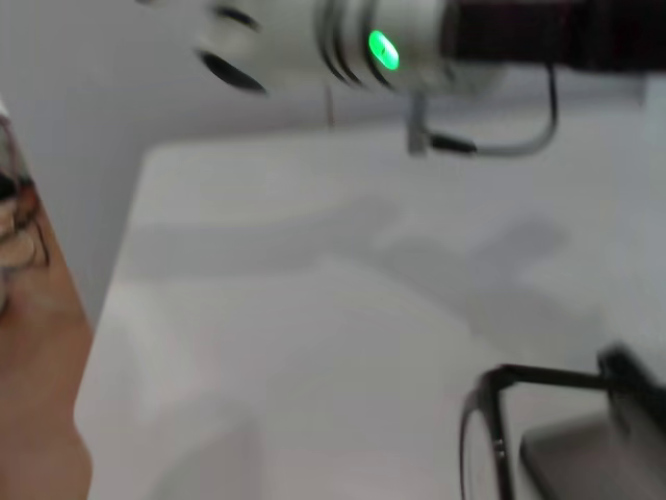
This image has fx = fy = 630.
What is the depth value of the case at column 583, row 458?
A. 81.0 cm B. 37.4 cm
B. 37.4 cm
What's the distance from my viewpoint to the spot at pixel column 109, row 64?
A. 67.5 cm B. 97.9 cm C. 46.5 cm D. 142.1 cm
A. 67.5 cm
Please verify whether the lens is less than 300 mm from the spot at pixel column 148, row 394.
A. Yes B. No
B. No
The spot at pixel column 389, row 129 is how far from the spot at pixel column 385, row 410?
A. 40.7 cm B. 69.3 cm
A. 40.7 cm
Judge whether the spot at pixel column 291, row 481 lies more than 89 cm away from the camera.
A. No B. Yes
A. No
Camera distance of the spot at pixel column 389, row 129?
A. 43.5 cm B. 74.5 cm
B. 74.5 cm
